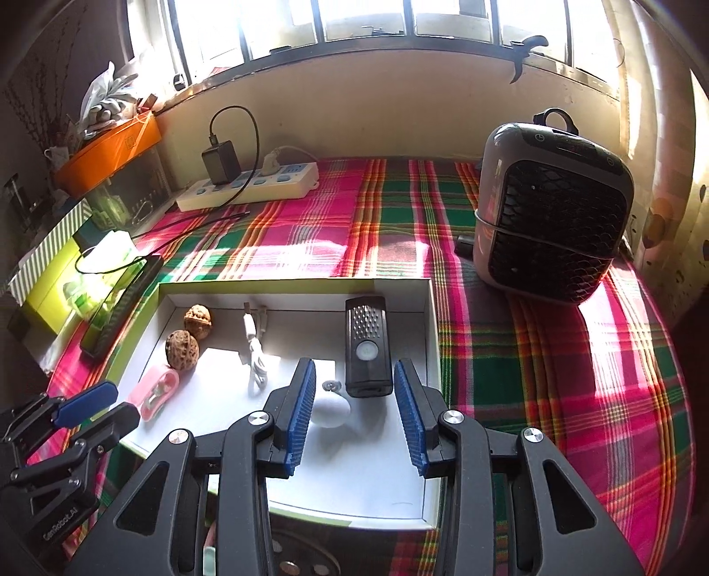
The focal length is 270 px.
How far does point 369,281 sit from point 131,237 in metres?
0.498

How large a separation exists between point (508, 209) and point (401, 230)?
0.444 feet

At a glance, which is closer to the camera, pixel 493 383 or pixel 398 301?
pixel 493 383

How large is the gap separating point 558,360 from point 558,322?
3.7cm

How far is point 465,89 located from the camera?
306 mm

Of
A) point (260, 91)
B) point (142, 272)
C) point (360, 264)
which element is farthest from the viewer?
point (260, 91)

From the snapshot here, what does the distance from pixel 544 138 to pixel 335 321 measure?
0.635 ft

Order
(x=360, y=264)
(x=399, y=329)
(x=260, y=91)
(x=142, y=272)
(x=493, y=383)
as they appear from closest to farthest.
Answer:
(x=493, y=383) → (x=399, y=329) → (x=360, y=264) → (x=142, y=272) → (x=260, y=91)

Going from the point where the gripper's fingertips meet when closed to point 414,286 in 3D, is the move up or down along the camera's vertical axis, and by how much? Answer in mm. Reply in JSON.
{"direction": "up", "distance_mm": 44}

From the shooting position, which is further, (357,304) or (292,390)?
(357,304)

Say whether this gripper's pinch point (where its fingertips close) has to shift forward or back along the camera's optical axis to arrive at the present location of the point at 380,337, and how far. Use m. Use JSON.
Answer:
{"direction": "forward", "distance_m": 0.035}

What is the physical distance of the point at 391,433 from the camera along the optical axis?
14.6 cm

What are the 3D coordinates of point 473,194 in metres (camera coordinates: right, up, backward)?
(0.162, 0.137, -0.321)

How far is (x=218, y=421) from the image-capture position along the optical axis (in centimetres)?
16.0

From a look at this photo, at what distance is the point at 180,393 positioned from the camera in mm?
175

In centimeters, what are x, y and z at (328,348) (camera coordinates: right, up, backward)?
(-1.7, -3.6, -19.0)

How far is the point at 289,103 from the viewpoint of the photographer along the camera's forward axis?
0.374 m

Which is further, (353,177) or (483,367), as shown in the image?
(353,177)

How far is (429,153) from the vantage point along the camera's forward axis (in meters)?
0.408

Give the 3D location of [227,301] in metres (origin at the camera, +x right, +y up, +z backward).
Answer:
(-0.107, -0.004, -0.217)

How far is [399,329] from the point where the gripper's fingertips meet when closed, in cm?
7.2

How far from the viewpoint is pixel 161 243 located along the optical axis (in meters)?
0.342

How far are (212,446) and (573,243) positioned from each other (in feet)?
0.722

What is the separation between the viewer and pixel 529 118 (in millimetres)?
305

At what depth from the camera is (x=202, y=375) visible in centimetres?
18.4

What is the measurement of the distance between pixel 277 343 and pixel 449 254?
173 mm

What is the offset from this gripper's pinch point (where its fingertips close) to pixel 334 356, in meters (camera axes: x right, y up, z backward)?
(-0.014, -0.005, -0.056)
